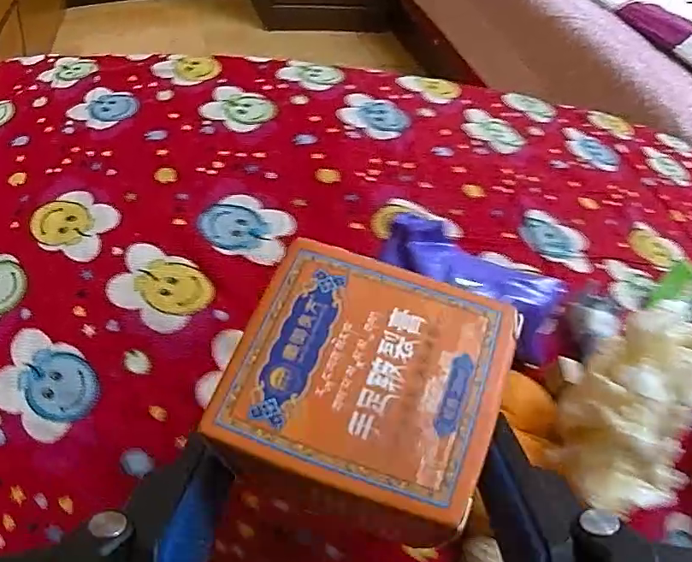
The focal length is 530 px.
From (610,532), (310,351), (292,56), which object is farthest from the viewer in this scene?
(292,56)

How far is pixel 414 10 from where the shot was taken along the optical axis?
141.9 cm

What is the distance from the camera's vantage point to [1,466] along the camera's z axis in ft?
0.429

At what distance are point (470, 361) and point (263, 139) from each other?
19.2cm

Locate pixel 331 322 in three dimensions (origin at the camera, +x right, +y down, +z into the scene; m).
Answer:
(-0.003, 0.007, 0.093)

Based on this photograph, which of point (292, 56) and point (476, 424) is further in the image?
point (292, 56)

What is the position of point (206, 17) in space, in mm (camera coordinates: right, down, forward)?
(-457, -856, 1518)

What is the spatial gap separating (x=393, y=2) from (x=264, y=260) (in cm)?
161.1

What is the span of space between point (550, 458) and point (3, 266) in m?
0.206

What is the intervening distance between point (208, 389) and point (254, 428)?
86mm

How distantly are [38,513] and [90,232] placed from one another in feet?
0.371

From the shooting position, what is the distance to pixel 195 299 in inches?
7.28

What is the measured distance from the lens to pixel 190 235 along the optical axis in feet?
0.667

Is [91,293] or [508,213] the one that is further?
[508,213]

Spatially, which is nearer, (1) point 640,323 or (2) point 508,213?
(1) point 640,323

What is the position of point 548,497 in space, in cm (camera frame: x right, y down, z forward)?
(3.5, 3.8, 8.2)

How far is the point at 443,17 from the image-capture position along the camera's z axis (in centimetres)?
129.2

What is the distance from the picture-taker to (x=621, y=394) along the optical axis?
5.04 inches

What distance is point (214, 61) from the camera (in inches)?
11.38

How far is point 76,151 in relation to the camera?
0.734 ft

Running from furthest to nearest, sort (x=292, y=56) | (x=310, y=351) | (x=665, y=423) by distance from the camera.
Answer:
(x=292, y=56), (x=665, y=423), (x=310, y=351)

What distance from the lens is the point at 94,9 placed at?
1.483 m

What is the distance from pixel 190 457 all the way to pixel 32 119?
0.758ft
